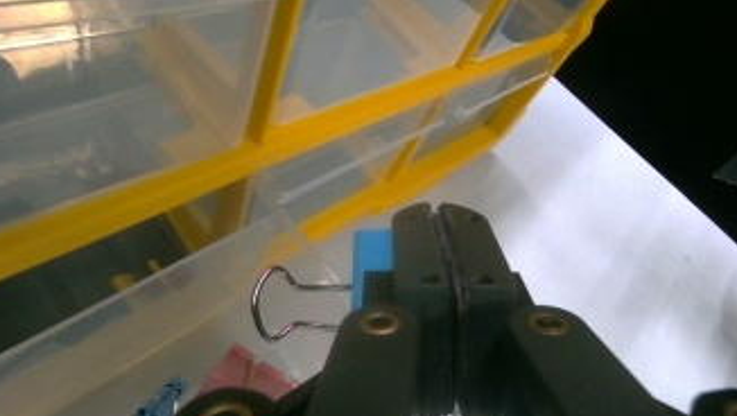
Q1. Calculate the distance from the drawer at x=80, y=374 to point x=464, y=204. Reply in plain English.
A1. approx 10.4 inches

